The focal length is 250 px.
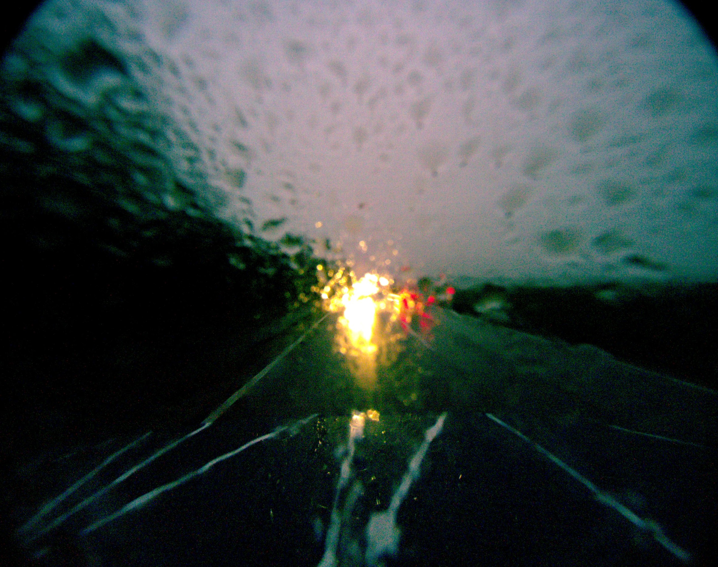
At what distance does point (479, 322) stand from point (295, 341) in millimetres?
8742

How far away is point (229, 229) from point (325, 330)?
6862mm

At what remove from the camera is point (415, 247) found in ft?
8.15

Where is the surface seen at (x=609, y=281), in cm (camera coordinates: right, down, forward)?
(175, -3, 177)

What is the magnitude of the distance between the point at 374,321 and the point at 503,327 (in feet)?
18.0

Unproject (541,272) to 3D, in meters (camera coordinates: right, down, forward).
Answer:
(1.71, -0.13, 2.37)

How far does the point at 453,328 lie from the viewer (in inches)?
382

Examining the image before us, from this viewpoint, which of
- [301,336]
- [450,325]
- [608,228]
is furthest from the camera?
[450,325]

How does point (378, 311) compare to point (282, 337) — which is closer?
point (282, 337)

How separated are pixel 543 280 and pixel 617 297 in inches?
2068

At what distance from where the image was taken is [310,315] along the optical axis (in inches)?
571

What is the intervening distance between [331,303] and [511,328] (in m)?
15.9

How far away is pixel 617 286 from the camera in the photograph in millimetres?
1603

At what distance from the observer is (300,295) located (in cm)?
3090

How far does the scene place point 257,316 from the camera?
51.5 ft

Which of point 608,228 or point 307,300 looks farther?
point 307,300

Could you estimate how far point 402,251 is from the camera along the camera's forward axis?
2.52 metres

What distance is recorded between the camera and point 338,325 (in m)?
10.1

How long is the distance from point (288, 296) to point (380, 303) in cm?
1145

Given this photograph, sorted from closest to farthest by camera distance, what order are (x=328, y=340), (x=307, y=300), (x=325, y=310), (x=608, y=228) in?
(x=608, y=228)
(x=328, y=340)
(x=325, y=310)
(x=307, y=300)

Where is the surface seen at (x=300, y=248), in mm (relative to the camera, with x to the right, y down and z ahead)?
(-6929, -4332, 29142)

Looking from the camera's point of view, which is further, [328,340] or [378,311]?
[378,311]

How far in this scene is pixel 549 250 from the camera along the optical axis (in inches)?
80.4
